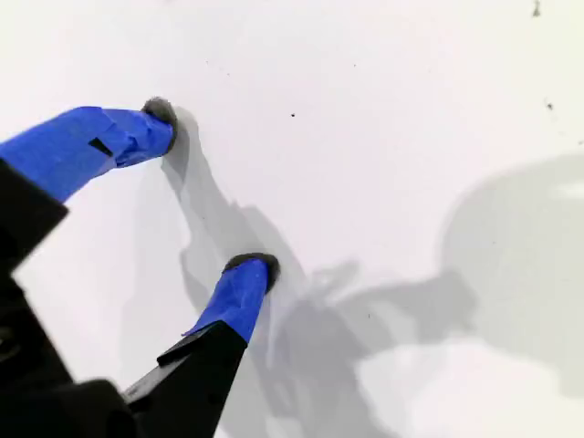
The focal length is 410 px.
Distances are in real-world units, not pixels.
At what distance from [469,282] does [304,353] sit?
2.49 inches

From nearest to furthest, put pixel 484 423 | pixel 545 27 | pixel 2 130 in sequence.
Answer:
pixel 545 27
pixel 484 423
pixel 2 130

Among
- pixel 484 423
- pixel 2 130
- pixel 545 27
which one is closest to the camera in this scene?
pixel 545 27

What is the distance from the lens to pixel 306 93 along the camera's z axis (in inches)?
4.59

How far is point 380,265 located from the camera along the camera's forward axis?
4.85 inches

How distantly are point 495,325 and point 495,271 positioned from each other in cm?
1.6

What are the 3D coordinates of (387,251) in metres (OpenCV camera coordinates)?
(0.027, 0.010, 0.121)

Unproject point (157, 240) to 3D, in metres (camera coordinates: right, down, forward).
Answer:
(-0.053, 0.009, 0.159)

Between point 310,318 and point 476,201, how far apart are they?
66mm

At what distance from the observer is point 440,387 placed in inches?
5.07

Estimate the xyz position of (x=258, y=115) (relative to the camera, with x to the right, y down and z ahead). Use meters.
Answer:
(-0.011, -0.031, 0.124)

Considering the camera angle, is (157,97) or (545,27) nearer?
(545,27)

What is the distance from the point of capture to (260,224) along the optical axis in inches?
5.39

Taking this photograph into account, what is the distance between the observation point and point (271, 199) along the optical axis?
0.132m

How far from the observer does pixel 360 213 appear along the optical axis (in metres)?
0.121

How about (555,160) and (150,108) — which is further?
(150,108)

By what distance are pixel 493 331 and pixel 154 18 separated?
0.138 meters

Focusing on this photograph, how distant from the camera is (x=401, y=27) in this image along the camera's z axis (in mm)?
102

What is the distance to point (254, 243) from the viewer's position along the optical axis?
14.0cm

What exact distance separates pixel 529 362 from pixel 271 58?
11.1 cm

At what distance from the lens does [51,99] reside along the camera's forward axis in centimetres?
16.1

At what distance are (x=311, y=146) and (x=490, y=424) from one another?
0.100 metres
